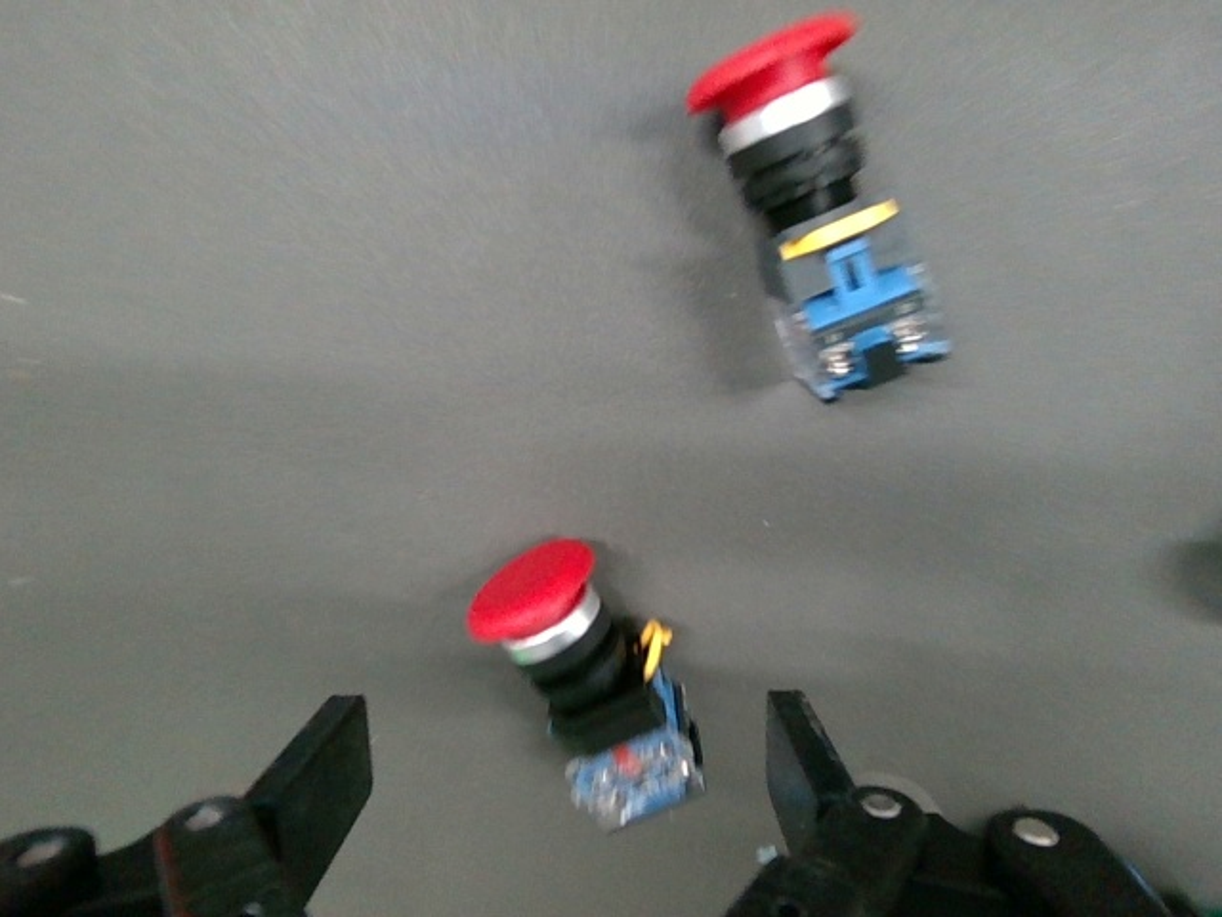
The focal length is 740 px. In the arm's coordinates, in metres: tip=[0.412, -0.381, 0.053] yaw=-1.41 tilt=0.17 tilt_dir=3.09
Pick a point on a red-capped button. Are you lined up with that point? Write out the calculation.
Red-capped button: pixel (531, 593)
Spot straight below the gripper: (582, 668)
Gap right in the image ≈ -0.013 m
Gap up in the image ≈ 0.021 m
Image right, in the arm's axes = (cos(yaw), sin(yaw)) = (cos(-1.41), sin(-1.41)) = (0.160, -0.987)
Image up, in the arm's axes = (-sin(yaw), cos(yaw)) = (0.987, 0.160)
Move = gap right * image right + gap up * image up = -0.013 * (0.160, -0.987) + 0.021 * (0.987, 0.160) = (0.019, 0.016) m
Goal = tip + move = (0.412, -0.381) + (0.019, 0.016) = (0.431, -0.365) m
Distance to move = sqrt(0.019^2 + 0.016^2) = 0.025 m
Lined up (within 0.02 m)? 0.025 >= 0.02, so no
